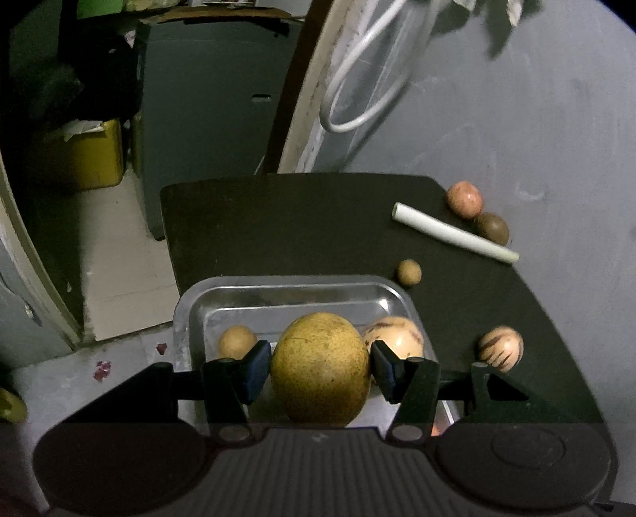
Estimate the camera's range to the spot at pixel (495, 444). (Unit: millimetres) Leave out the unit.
46

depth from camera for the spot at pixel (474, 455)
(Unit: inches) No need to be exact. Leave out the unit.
2

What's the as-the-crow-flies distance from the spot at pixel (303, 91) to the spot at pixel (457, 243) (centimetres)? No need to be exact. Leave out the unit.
47

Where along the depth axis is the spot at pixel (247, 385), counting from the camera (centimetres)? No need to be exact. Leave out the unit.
10

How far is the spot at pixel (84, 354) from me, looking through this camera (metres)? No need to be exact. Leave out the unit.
0.74

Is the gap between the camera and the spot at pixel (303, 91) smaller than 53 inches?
Yes.

